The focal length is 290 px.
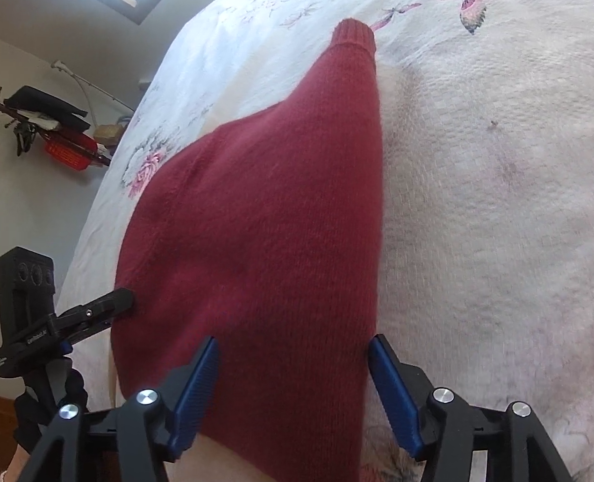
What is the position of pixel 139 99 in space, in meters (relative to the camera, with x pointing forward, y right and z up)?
(2.273, -1.535, 1.437)

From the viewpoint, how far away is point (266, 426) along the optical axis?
0.123m

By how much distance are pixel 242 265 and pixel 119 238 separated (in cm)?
43.0

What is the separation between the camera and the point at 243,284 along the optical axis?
14.6cm

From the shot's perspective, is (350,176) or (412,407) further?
(350,176)

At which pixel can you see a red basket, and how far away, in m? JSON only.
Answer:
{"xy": [68, 155], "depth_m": 1.647}

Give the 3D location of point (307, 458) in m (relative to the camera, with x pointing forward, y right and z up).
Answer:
(0.107, 0.005, -0.103)

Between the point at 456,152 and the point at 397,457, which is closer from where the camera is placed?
the point at 397,457

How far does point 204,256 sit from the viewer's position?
17.9cm

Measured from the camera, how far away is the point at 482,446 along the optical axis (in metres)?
0.055

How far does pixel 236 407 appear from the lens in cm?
13.7

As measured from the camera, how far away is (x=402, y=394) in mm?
75

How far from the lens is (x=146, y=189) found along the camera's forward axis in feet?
0.871

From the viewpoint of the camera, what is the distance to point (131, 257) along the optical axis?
22.6 centimetres

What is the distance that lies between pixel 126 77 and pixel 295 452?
2937 mm

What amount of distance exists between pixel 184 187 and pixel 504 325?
241mm

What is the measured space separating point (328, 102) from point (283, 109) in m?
0.037

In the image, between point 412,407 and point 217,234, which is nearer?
point 412,407
